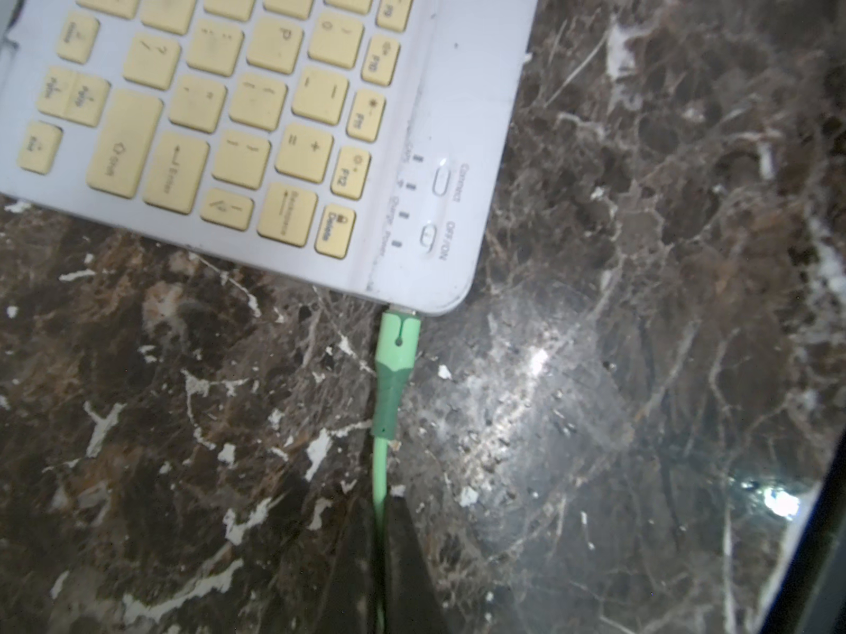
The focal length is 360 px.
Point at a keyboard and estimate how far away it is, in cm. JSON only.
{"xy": [284, 135], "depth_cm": 10.3}
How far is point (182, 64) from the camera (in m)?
0.105
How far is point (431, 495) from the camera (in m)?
0.100
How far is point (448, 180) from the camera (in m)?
0.103
